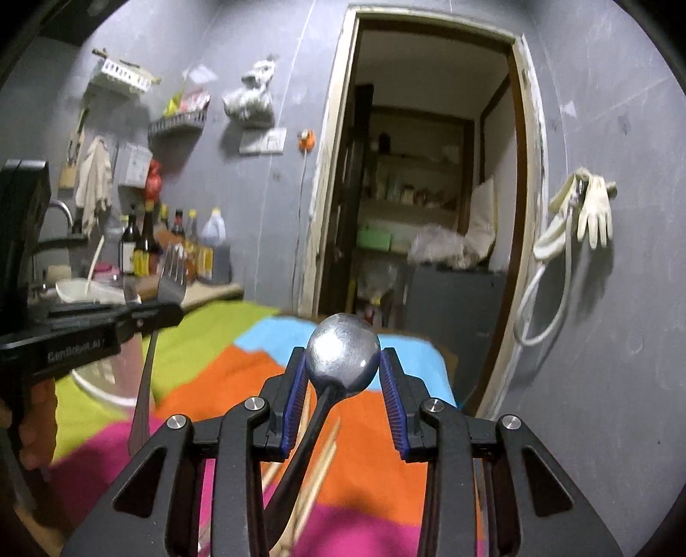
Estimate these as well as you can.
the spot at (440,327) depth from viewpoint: 112.6 cm.
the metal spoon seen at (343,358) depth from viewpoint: 11.2 cm.
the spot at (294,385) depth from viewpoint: 9.2 cm.
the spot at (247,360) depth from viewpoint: 35.8 cm.
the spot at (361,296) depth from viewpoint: 206.9 cm.
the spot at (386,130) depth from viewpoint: 187.9 cm.
